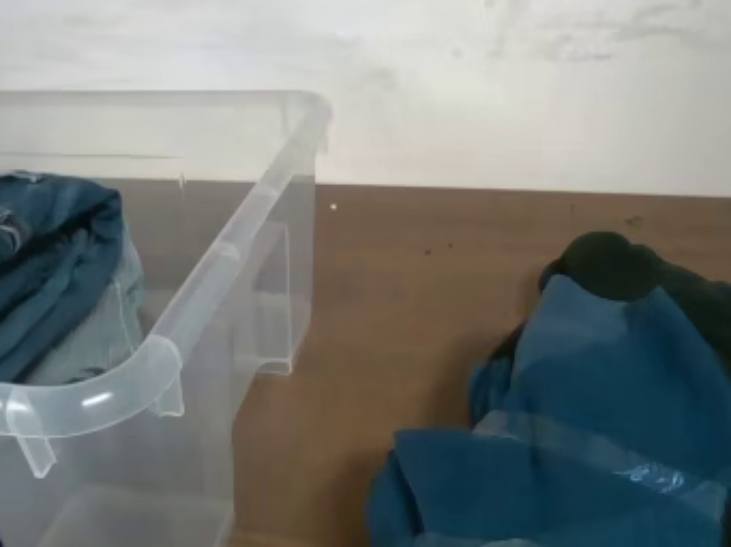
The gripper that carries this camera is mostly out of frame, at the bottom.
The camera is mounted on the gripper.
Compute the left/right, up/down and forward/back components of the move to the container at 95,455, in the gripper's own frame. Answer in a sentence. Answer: Move 6.8 cm to the left, 5.8 cm down and 8.8 cm forward.
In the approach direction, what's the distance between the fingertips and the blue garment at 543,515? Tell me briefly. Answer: 9.9 cm.
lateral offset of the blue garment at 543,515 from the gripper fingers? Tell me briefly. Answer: About 6.7 cm to the right, I think.
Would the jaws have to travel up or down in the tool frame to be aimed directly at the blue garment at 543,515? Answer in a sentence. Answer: Shift down.
